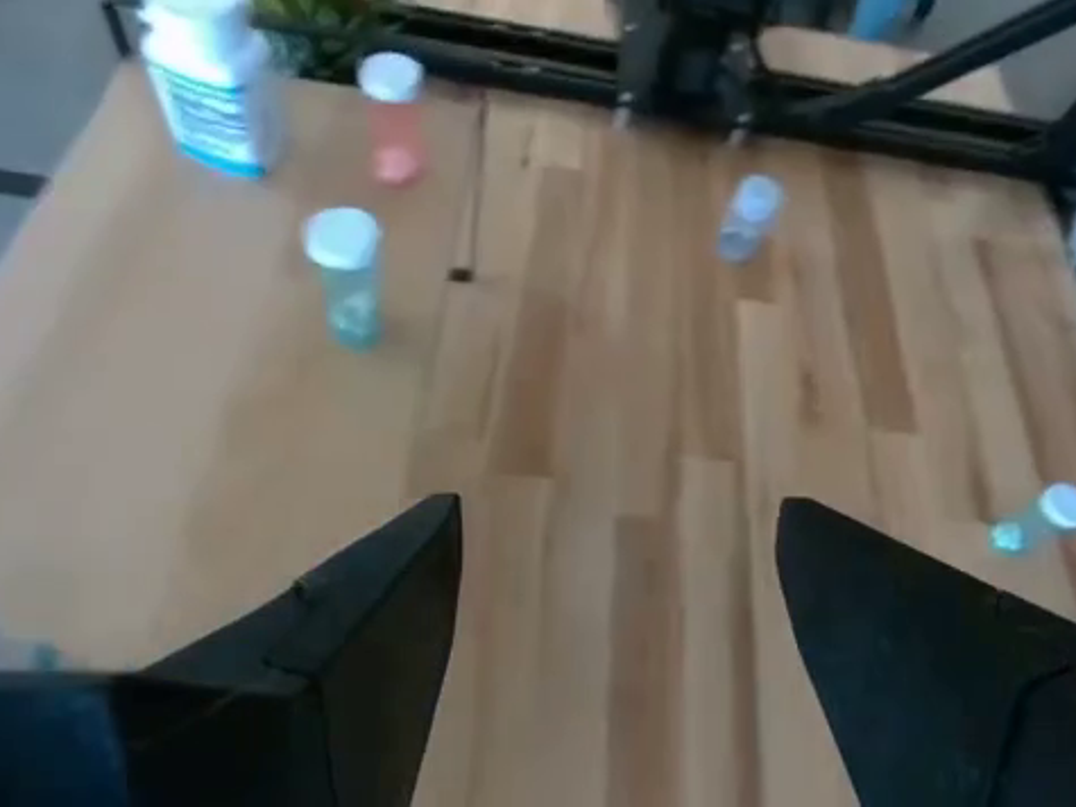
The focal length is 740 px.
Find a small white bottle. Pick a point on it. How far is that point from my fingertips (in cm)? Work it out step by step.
Where the fingertips would meet: pixel (634, 533), depth ~ 11.0 cm
Small white bottle: pixel (755, 205), depth ~ 54.3 cm
Ahead = object depth - fingertip depth = 54.3 - 11.0 = 43.3 cm
Right of the fingertips ~ 13.0 cm
Down from the fingertips ~ -16.7 cm
Distance = sqrt(ahead**2 + right**2 + down**2) = sqrt(43.3**2 + 13.0**2 + (-16.7)**2) = 48.2 cm
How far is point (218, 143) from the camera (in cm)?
35.0
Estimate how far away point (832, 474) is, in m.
0.499
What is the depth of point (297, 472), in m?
0.291
